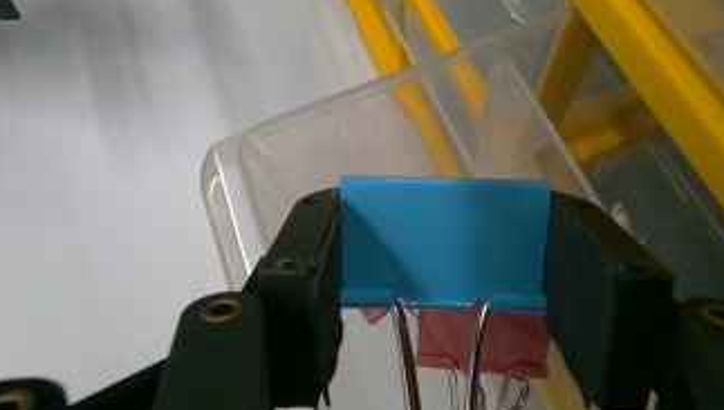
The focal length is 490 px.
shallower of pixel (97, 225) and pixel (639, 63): pixel (639, 63)
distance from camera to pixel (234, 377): 5.6 cm
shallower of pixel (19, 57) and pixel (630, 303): pixel (630, 303)
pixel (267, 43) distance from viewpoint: 37.7 cm
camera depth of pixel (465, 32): 19.8 cm
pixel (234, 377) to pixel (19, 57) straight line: 44.1 cm
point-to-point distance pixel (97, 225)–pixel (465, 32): 26.8 cm
